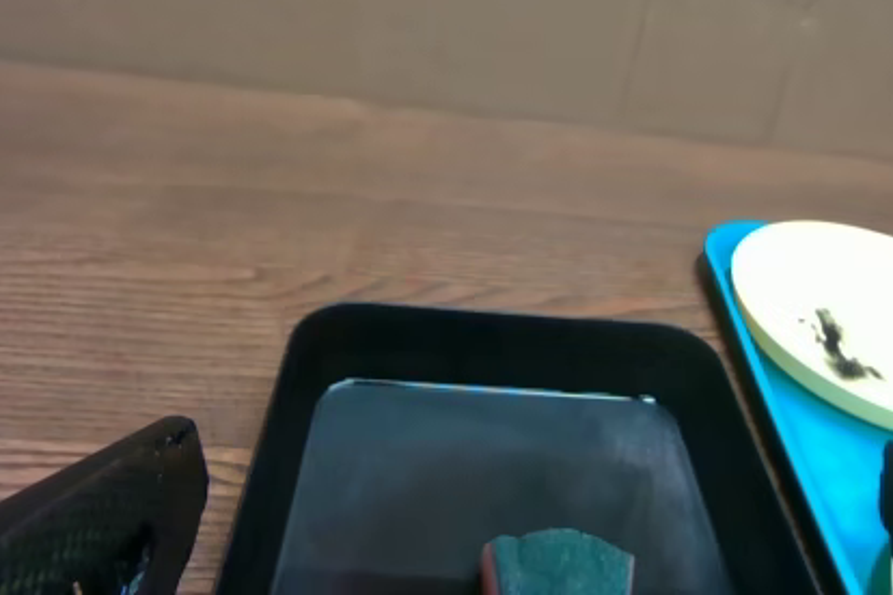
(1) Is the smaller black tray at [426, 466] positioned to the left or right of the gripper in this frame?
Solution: The smaller black tray? left.
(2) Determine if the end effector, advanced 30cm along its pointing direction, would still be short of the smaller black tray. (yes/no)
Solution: No.
